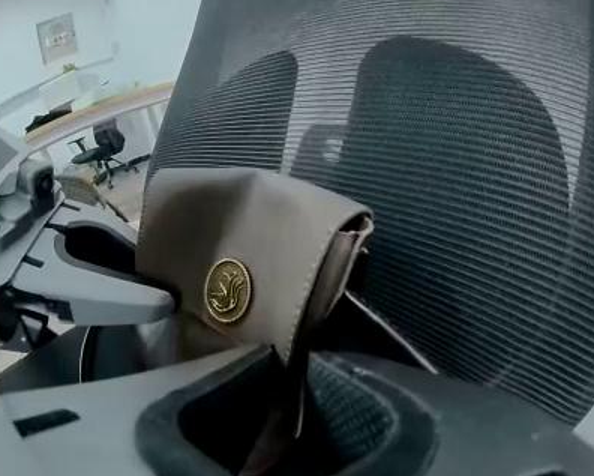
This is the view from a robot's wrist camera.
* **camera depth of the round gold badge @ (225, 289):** 124 millimetres.
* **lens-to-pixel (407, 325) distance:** 113 millimetres.
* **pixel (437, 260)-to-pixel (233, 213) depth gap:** 22 millimetres.
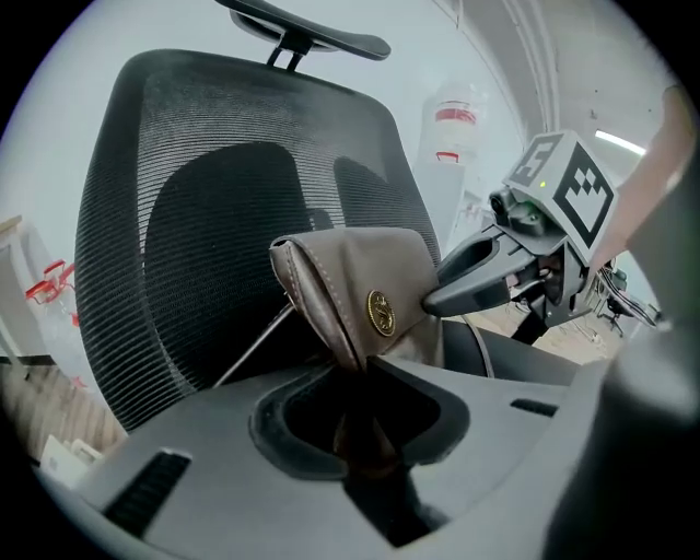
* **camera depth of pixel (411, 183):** 283 millimetres.
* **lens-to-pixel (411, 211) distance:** 260 millimetres.
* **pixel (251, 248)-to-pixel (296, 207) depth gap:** 30 millimetres.
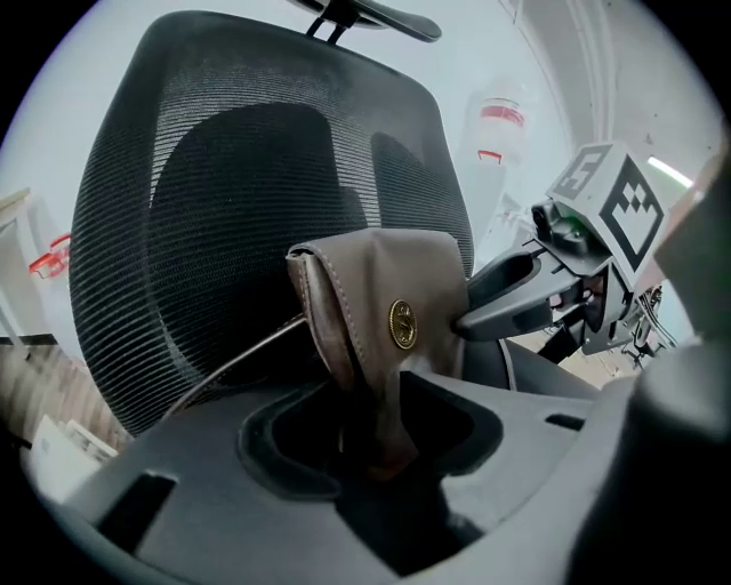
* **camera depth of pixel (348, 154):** 135 millimetres.
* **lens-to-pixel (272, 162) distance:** 95 millimetres.
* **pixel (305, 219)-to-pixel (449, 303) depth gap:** 24 millimetres.
